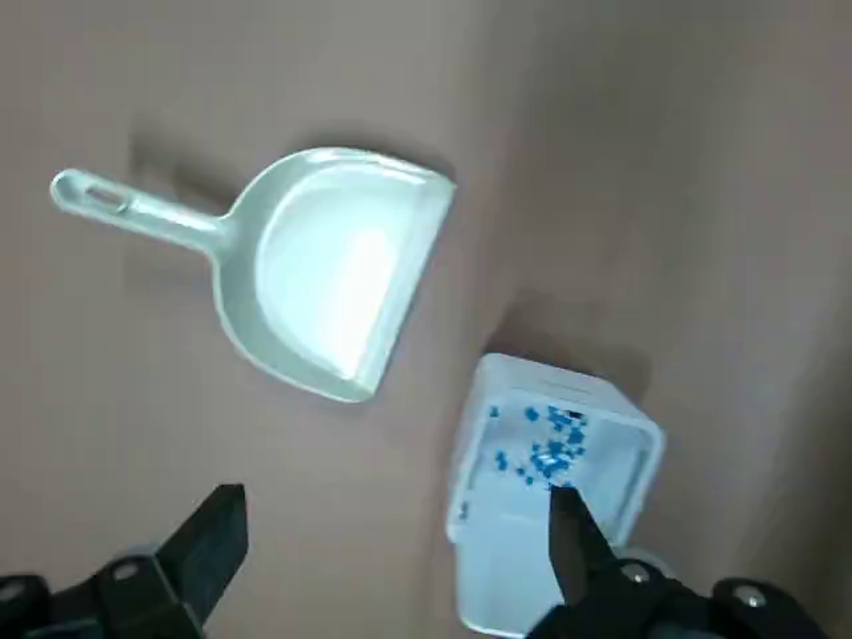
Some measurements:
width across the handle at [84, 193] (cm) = 3.1
